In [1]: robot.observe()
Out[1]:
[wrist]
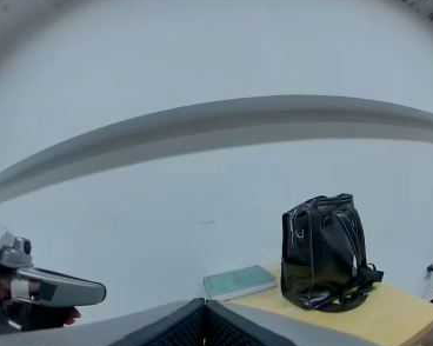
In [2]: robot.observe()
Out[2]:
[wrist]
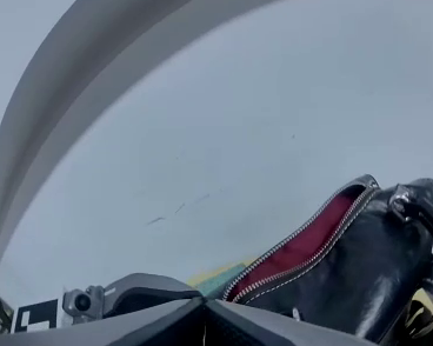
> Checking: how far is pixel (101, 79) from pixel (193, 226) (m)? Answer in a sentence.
A string stretched from pixel (101, 79) to pixel (193, 226) would measure 0.46 metres.
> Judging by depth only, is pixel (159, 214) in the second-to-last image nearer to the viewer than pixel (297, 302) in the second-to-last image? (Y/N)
N
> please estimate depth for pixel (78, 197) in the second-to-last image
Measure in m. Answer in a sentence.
The distance from the camera to pixel (78, 197) in the second-to-last image comes out to 0.81 metres.
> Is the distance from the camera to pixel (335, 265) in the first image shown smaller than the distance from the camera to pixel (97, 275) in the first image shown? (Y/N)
Y
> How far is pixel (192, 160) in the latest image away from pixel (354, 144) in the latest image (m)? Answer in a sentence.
As the crow flies, pixel (192, 160) in the latest image to pixel (354, 144) in the latest image is 0.40 metres.
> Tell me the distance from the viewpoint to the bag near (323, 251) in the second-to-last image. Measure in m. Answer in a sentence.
The camera is separated from the bag near (323, 251) in the second-to-last image by 0.38 metres.
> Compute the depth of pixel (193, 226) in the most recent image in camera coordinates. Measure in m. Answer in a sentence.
The range from the camera to pixel (193, 226) in the most recent image is 0.51 metres.
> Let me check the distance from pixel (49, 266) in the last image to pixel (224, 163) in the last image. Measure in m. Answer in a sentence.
A string stretched from pixel (49, 266) in the last image to pixel (224, 163) in the last image would measure 1.11 metres.
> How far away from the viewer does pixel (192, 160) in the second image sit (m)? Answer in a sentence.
In camera coordinates, pixel (192, 160) in the second image has a depth of 0.44 metres.
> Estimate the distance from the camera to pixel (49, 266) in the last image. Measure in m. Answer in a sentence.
The camera depth at pixel (49, 266) in the last image is 0.67 metres.
